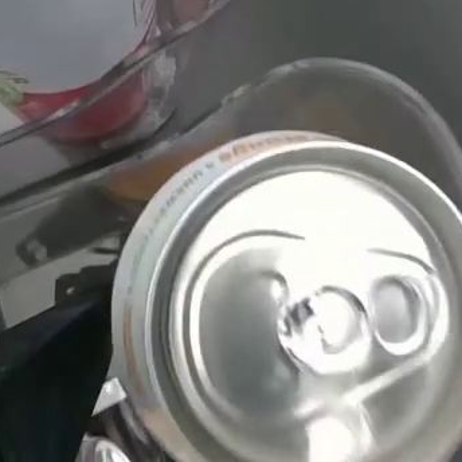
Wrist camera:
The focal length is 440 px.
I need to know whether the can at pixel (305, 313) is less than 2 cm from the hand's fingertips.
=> no
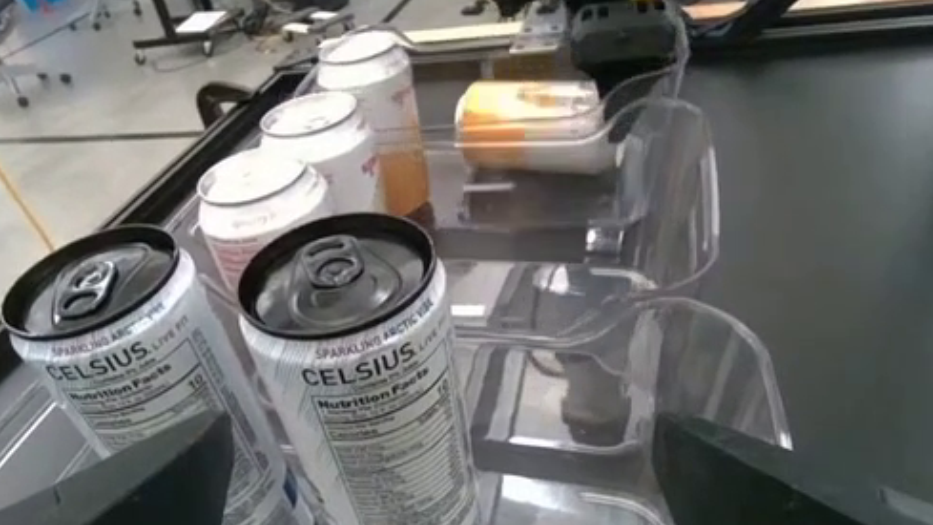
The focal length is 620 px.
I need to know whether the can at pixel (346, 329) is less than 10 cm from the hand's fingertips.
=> yes
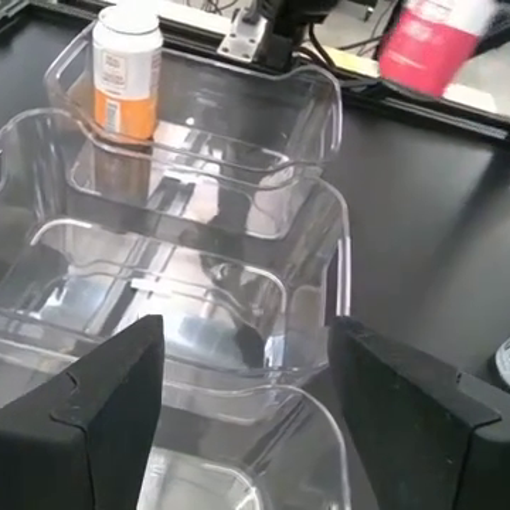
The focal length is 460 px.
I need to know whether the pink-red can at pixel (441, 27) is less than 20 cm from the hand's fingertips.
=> no
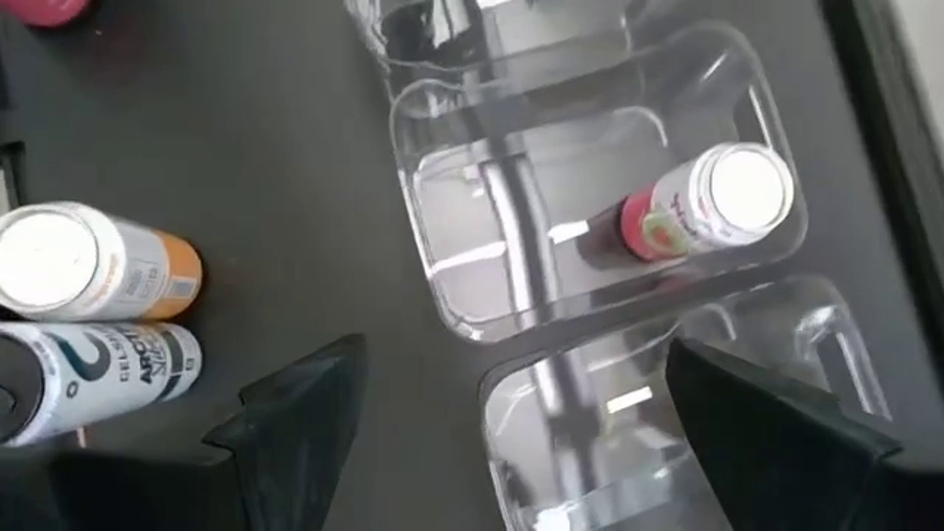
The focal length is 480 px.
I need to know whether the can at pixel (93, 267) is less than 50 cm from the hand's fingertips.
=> yes
